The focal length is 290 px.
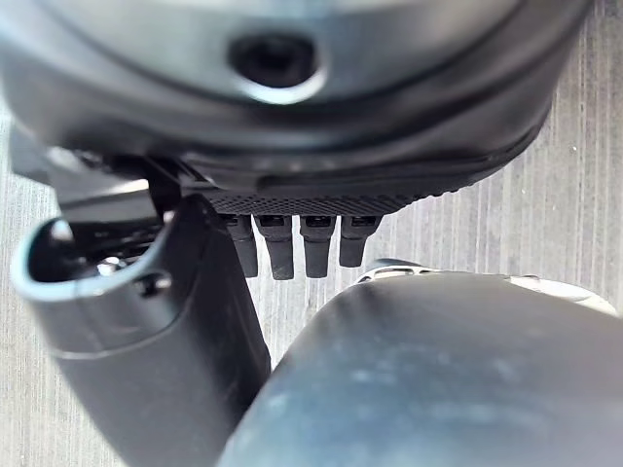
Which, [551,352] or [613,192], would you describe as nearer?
[551,352]

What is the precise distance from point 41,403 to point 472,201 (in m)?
0.932

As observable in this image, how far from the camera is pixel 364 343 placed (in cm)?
7.3

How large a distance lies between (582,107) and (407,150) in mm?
687

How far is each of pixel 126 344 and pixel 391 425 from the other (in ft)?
0.156

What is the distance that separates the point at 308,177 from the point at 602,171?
688 mm

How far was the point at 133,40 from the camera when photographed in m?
0.041

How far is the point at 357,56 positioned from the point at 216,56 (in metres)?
0.021

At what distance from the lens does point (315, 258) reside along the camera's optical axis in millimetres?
168

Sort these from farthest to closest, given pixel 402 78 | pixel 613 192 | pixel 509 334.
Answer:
1. pixel 613 192
2. pixel 509 334
3. pixel 402 78

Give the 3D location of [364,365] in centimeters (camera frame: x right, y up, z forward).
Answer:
(1.2, -2.7, 6.5)

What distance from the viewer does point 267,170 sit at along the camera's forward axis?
61 mm

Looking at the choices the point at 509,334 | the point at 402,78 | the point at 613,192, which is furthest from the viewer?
the point at 613,192

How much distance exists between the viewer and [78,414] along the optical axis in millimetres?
561

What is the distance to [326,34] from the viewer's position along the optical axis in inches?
1.65

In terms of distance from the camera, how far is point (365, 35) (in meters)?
0.042

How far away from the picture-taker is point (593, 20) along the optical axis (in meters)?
0.504

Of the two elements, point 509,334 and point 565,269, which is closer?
point 509,334

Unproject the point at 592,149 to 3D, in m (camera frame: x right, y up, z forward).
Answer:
(0.500, 0.166, 0.511)

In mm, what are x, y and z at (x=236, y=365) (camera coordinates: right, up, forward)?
(-16, -27, 65)

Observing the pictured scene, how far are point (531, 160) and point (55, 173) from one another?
2.210 ft

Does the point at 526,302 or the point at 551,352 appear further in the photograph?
the point at 526,302

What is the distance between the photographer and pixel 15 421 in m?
0.592
